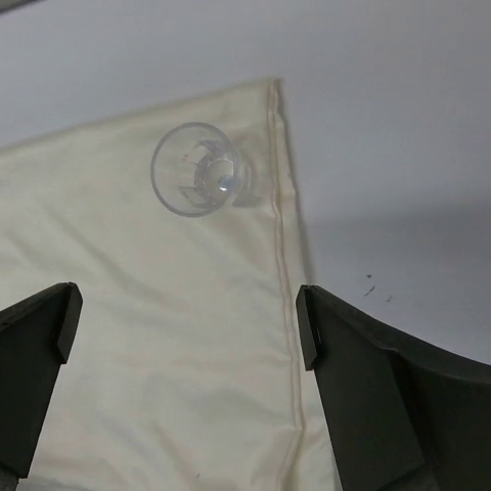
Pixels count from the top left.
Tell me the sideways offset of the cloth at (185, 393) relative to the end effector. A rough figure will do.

Left: 1 centimeter.

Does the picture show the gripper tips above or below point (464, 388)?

The gripper tips appear above point (464, 388) in the picture.

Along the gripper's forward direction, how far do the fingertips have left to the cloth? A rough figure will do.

5 centimeters.

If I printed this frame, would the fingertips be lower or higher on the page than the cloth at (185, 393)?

In the frame, the fingertips appear higher than the cloth at (185, 393).

